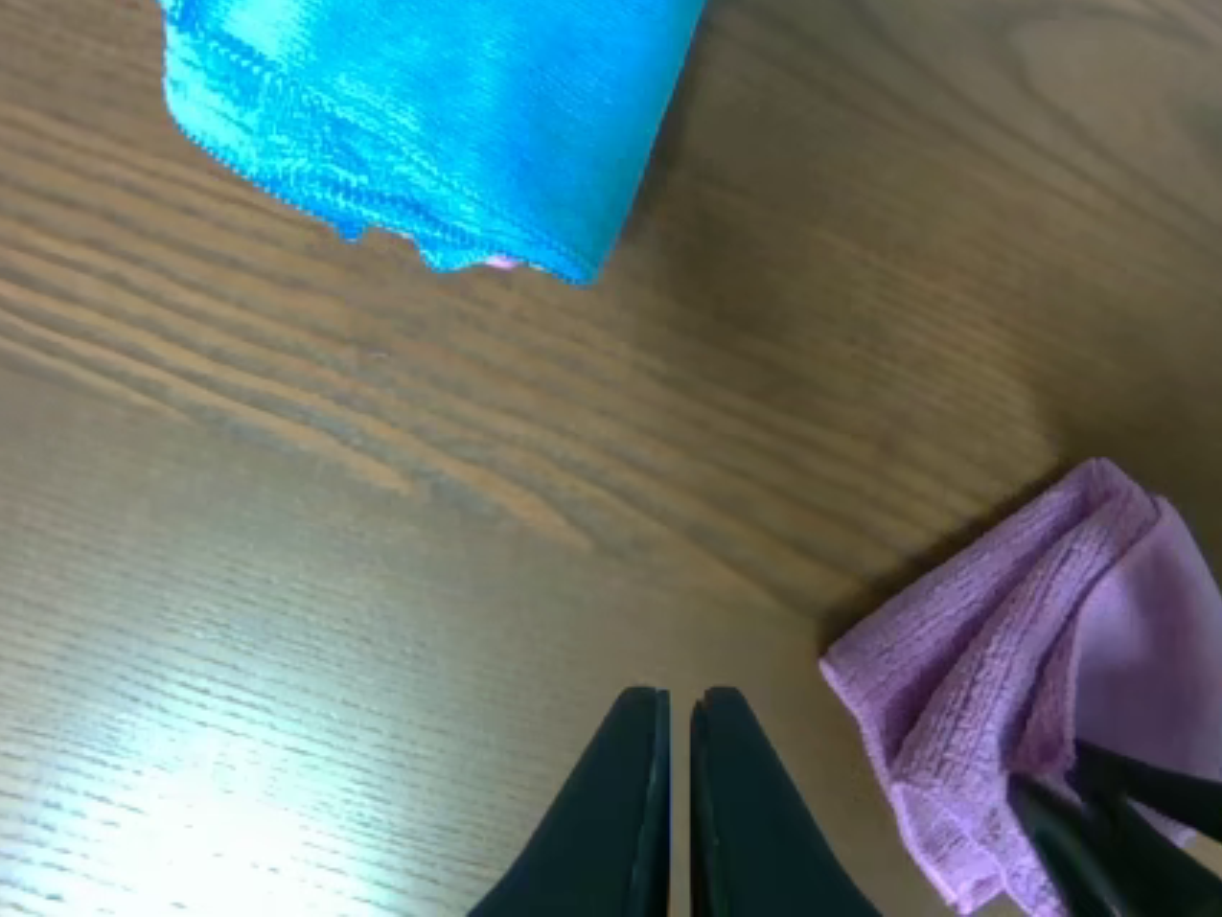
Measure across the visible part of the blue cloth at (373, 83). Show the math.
True size ≈ 13.7 cm
Edge pixels: (168, 83), (674, 83)
Size in the image = 674 − 168 = 506 px
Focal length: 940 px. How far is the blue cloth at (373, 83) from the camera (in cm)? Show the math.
Distance from the camera = focal length × true size / size in the image = 940 × 13.7 / 506 = 25.5 cm
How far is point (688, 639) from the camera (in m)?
0.34
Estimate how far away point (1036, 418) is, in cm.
37.5
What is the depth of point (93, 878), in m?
0.29
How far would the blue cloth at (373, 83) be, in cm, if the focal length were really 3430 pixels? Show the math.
Distance from the camera = focal length × true size / size in the image = 3430 × 13.7 / 506 = 92.9 cm
